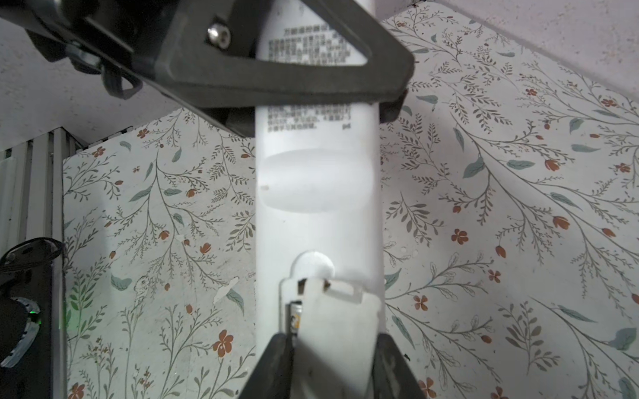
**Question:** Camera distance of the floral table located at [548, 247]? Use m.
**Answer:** 0.279m

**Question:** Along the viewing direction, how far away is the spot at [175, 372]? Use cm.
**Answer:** 26.6cm

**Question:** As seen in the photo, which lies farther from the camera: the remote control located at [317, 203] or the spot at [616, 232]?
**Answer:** the spot at [616, 232]

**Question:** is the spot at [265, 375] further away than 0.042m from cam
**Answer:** yes

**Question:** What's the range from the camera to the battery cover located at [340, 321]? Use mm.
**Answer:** 88mm

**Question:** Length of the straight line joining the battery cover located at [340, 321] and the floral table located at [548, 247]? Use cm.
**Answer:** 29.2cm

